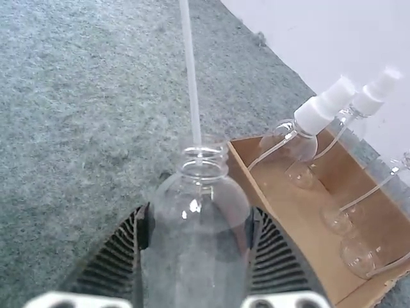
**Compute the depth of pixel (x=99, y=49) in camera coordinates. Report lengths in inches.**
Approximately 14.3 inches

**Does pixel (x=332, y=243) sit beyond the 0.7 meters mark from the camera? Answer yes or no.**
No

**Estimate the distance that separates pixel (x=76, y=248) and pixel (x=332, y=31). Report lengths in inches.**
Approximately 19.0 inches

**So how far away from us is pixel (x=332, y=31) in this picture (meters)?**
Approximately 0.478 meters

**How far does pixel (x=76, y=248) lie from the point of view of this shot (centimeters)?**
Approximately 20.6 centimeters

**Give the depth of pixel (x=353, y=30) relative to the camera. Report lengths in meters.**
Approximately 0.454 meters

